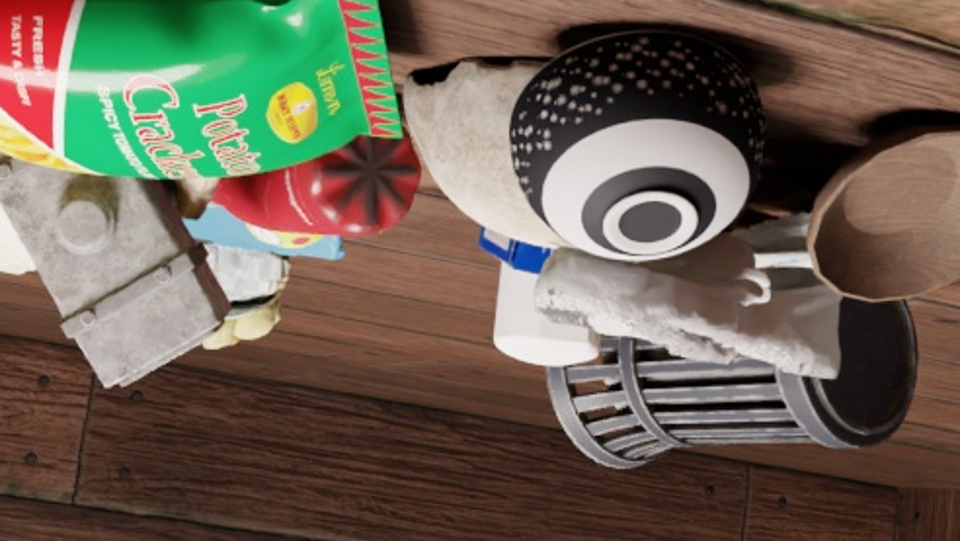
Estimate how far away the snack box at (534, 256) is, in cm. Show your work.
Opposite edges: (481, 249), (803, 243)
Actual span ≈ 21.2 cm
Apparent span = √((803 − 481)² + (249 − 243)²) = 322 px
Focal length ≈ 1790 px
Depth = focal length × actual span / apparent span = 1790 × 21.2 / 322 = 117.9 cm
